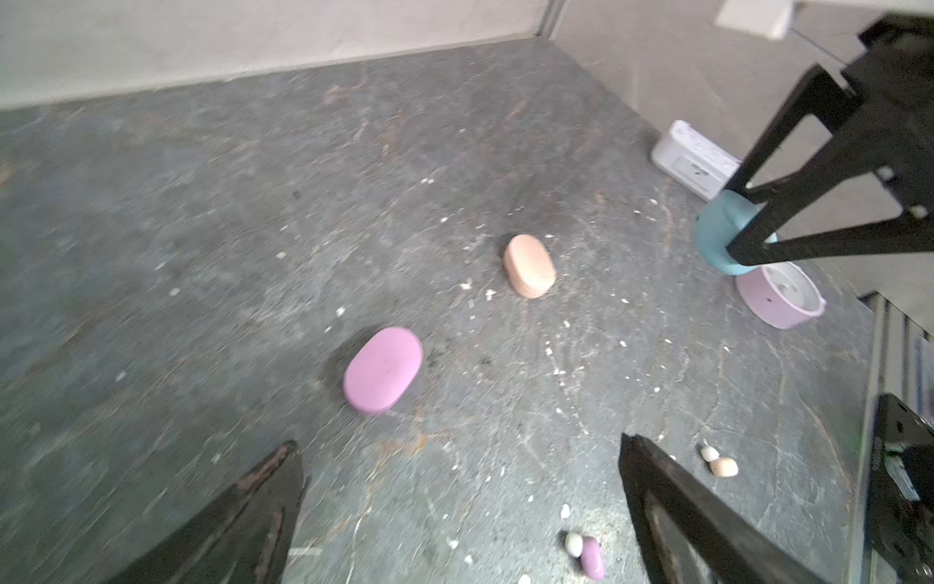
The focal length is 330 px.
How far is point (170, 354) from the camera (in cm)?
21.7
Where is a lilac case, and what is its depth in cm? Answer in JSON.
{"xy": [383, 370], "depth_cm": 22.6}
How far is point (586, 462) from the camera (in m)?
0.258
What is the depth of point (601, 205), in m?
0.435
